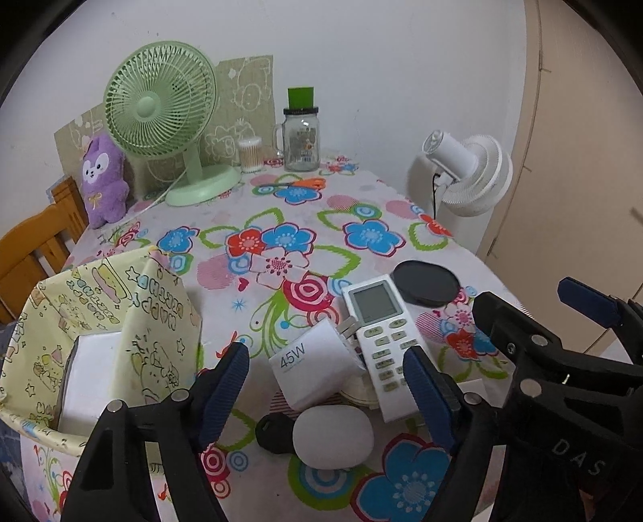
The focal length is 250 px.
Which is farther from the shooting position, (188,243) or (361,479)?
(188,243)

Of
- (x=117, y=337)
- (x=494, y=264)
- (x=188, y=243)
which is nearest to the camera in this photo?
(x=117, y=337)

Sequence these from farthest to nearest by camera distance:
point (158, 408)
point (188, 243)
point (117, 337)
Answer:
point (188, 243) > point (117, 337) > point (158, 408)

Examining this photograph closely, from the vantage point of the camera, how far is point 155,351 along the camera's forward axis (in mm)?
124

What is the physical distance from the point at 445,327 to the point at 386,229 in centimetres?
16.8

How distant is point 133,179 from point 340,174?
51.8cm

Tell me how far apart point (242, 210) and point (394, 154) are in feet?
1.822

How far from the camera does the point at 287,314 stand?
0.233m

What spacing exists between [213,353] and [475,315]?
0.671 feet

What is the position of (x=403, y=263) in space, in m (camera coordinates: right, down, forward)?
(0.087, -0.019, 0.260)

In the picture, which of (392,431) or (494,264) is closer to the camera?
(392,431)

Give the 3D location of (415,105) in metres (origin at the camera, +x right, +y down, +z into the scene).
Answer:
(0.282, -0.543, 0.582)

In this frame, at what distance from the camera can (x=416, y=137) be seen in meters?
0.670

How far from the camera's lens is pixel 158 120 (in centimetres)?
25.3

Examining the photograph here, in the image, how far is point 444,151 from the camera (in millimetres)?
549

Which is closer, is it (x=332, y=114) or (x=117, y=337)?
(x=117, y=337)

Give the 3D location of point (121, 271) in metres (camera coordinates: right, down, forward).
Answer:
(-0.165, -0.008, 0.152)

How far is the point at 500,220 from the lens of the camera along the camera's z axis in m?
1.001

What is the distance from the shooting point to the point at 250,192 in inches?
16.77

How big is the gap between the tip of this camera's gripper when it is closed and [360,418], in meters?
0.067

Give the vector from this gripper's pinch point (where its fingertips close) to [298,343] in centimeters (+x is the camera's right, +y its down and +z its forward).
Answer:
(-1.8, 1.0, 4.0)

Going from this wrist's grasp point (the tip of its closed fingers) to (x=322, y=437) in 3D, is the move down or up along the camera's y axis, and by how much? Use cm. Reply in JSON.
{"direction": "down", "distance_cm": 6.7}

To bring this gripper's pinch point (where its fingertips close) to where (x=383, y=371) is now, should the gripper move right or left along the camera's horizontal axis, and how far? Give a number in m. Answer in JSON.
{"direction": "right", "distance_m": 0.039}

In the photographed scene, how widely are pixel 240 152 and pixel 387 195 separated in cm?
33.2

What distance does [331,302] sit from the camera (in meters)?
0.243

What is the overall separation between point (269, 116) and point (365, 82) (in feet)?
0.918

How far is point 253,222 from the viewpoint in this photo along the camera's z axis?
35.1 cm
